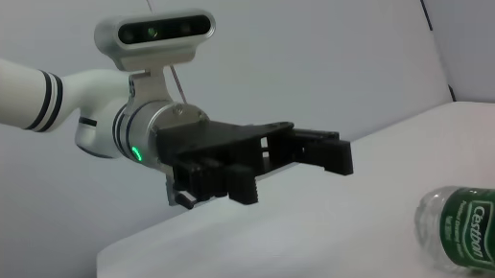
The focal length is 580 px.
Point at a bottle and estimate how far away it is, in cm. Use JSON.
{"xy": [455, 228], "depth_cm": 41.9}
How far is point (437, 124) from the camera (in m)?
0.839
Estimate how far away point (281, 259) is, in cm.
58.4
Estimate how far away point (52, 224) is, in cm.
85.5
